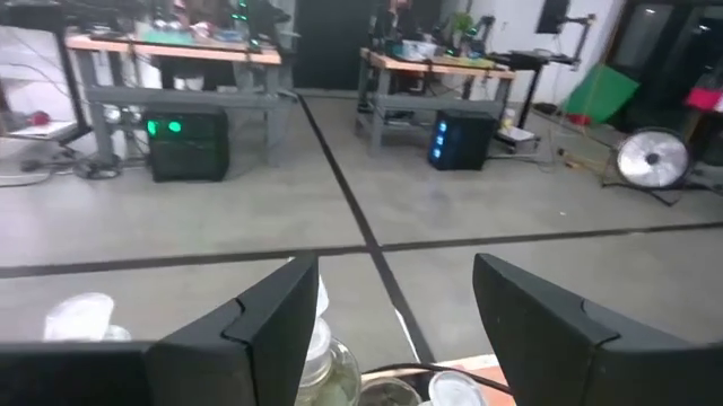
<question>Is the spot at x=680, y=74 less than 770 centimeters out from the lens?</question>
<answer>yes</answer>
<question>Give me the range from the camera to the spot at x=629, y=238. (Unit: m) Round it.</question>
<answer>2.62 meters</answer>
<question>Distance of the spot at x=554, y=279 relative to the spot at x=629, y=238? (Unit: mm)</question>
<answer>985 millimeters</answer>
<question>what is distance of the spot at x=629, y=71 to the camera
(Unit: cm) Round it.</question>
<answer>469 centimeters</answer>
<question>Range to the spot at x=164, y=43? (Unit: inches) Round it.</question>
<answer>95 inches</answer>
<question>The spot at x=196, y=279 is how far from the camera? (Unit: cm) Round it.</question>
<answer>179 centimeters</answer>
